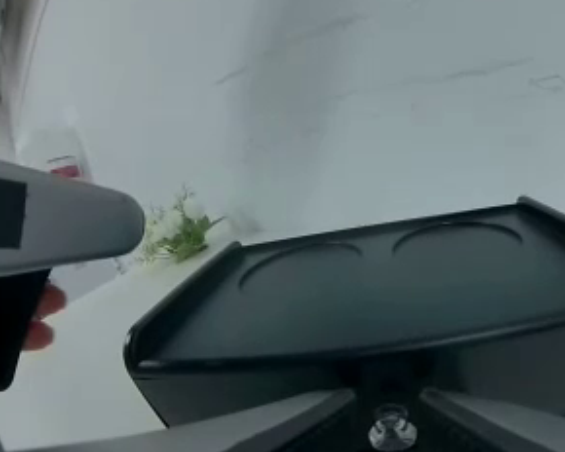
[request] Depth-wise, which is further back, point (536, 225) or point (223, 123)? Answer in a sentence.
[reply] Between point (536, 225) and point (223, 123), the object deeper in the scene is point (223, 123).
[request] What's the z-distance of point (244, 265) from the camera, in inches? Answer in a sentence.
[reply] Point (244, 265) has a depth from the camera of 7.6 inches.
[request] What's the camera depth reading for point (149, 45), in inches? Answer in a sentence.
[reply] The distance between the lens and point (149, 45) is 25.7 inches.
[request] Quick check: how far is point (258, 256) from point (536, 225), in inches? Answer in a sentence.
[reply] A string stretched from point (258, 256) to point (536, 225) would measure 7.0 inches.
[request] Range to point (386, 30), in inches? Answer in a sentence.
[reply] Point (386, 30) is at a depth of 12.1 inches.
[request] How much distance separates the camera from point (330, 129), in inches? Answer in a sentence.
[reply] The distance between the camera and point (330, 129) comes out to 16.0 inches.
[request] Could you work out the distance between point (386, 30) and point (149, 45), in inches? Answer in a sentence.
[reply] Measured in 3D, the distance from point (386, 30) to point (149, 45) is 23.0 inches.
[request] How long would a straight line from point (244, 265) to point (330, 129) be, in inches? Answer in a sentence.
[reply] The distance from point (244, 265) to point (330, 129) is 11.1 inches.
